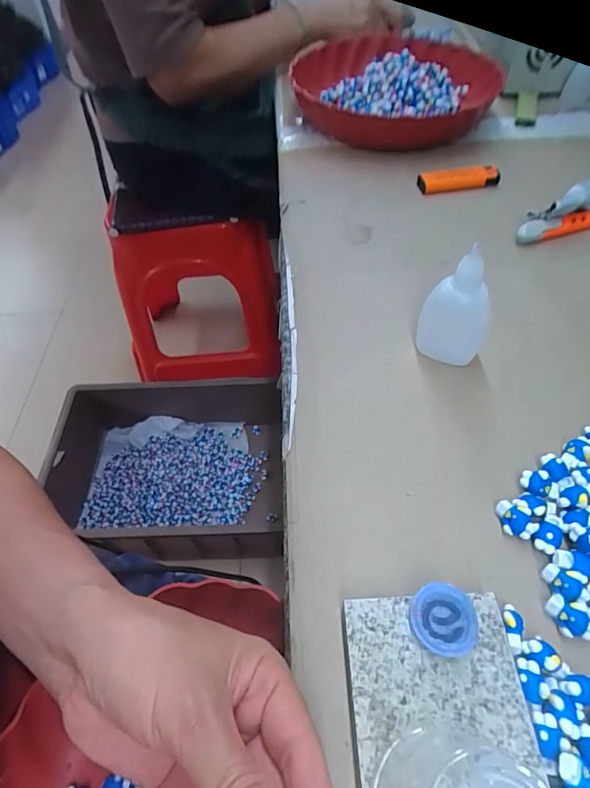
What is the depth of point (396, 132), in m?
0.529
